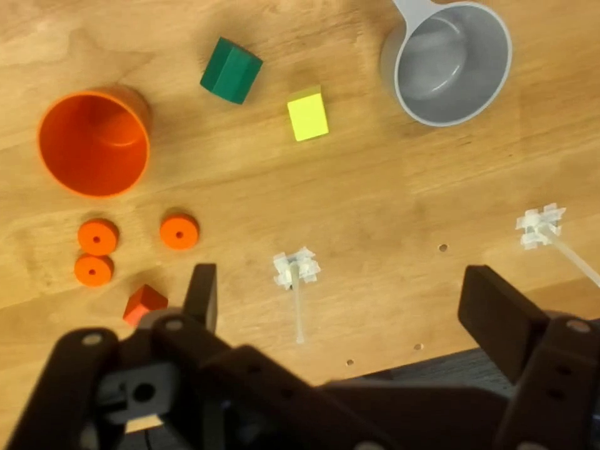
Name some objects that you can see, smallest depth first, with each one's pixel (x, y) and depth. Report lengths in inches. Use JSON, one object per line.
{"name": "green hexagonal block", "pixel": [230, 74], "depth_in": 13.7}
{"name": "yellow cube", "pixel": [307, 115], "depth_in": 14.7}
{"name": "gray measuring cup", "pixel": [444, 65], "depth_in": 15.1}
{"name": "orange cup", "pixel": [95, 143], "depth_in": 15.4}
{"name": "orange round disc", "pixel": [96, 237], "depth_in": 17.3}
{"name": "orange round disc", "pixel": [178, 232], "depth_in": 17.5}
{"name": "red block", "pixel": [145, 299], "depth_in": 17.9}
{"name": "orange round disc", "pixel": [91, 270], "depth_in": 17.9}

